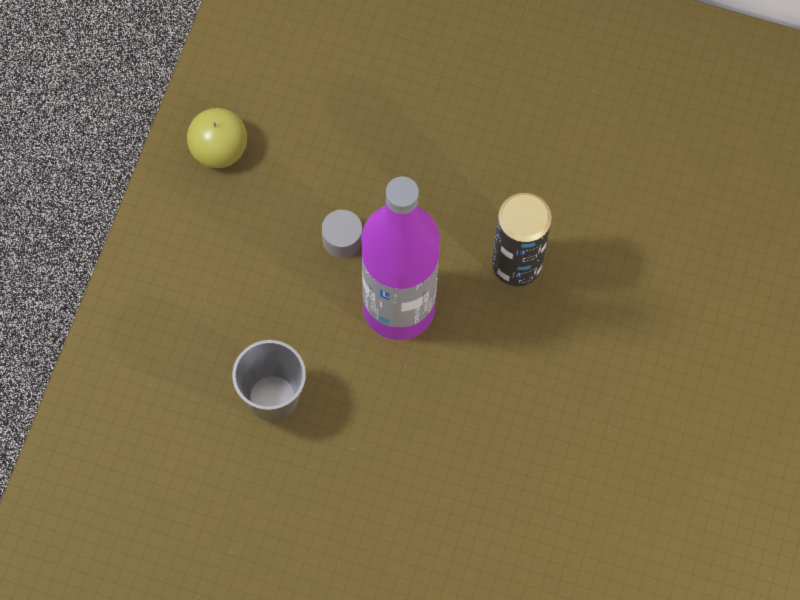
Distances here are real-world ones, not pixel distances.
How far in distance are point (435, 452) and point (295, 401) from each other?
6.16 inches

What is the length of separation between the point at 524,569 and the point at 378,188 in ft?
1.452

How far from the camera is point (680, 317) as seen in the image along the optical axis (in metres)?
2.196

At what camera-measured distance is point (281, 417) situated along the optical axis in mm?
2136

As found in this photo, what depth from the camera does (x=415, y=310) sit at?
2.109 meters

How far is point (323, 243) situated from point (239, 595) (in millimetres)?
386

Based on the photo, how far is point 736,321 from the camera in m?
2.195

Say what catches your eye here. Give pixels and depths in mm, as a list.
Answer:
- cylinder [342, 233]: 2191 mm
- can [521, 239]: 2083 mm

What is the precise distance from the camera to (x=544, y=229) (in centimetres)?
208.6

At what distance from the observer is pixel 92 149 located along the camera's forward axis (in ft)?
10.404

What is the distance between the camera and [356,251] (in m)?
2.216

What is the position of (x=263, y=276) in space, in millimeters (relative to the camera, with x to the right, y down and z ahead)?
(-144, -25, 2207)

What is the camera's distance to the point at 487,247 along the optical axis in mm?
2221

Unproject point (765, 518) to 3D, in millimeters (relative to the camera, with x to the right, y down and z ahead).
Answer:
(371, 222, 2120)

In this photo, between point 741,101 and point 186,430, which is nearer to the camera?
point 186,430

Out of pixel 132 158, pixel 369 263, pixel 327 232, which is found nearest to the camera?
pixel 369 263

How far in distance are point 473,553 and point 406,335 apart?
0.783ft

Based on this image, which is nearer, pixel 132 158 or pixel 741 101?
pixel 741 101
